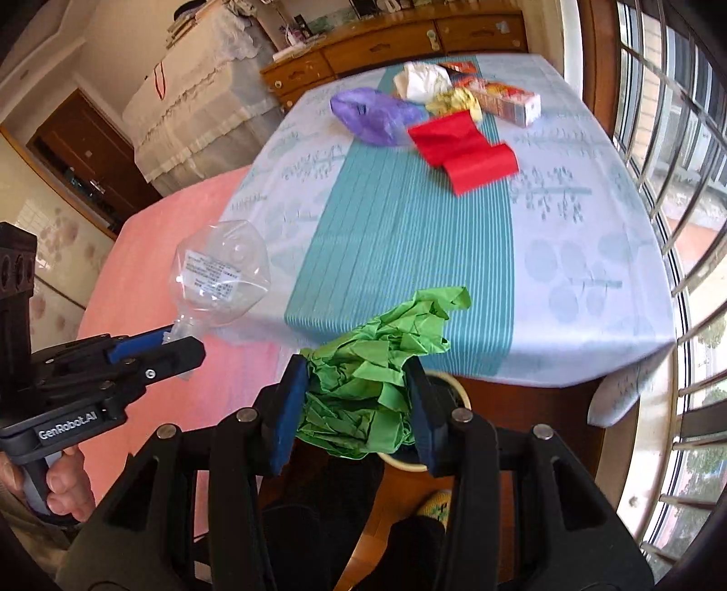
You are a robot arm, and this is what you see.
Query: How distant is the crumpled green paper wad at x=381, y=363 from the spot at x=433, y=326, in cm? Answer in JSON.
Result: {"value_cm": 3.1}
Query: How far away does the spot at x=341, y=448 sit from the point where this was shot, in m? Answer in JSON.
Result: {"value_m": 0.110}
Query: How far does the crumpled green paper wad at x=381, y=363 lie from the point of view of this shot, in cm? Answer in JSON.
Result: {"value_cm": 10.8}
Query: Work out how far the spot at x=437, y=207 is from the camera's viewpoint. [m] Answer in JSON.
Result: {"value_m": 0.290}
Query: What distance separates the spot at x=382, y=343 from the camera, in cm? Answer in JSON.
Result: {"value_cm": 11.7}
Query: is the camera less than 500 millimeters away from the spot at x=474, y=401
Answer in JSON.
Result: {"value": false}
